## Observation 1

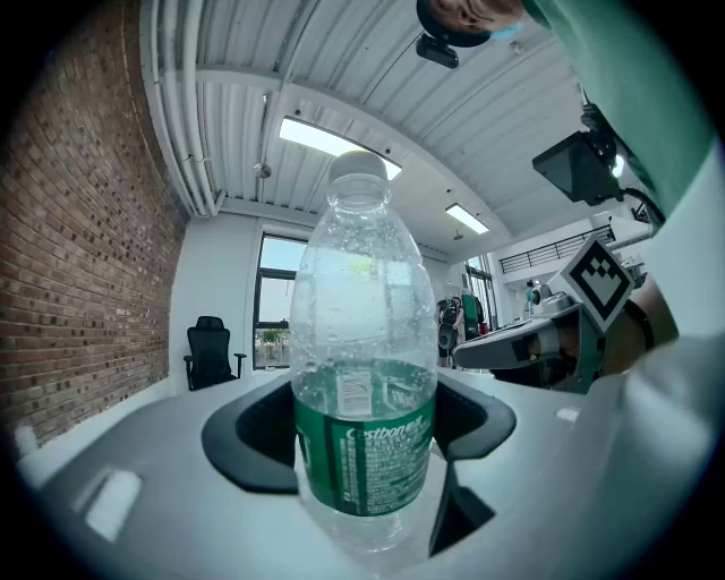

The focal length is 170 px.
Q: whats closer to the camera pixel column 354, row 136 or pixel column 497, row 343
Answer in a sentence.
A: That would be pixel column 497, row 343.
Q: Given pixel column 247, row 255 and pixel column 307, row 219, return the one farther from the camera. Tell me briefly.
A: pixel column 307, row 219
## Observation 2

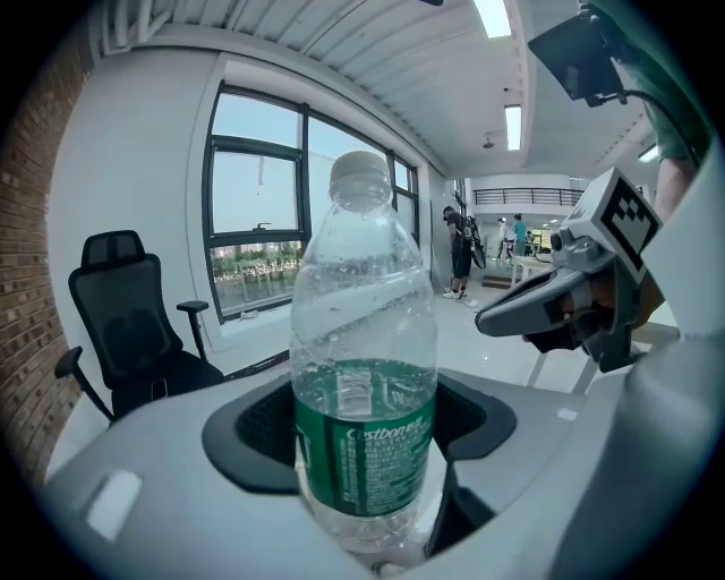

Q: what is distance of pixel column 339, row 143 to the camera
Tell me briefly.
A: 1.80m from the camera.
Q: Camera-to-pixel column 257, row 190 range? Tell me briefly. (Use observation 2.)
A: About 1.24m.
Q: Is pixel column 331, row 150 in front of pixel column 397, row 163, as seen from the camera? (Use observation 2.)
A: yep
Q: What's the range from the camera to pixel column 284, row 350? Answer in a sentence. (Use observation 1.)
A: I'd estimate 2.49m.
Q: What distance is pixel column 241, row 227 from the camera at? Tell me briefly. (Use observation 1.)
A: Estimated at 2.19m.
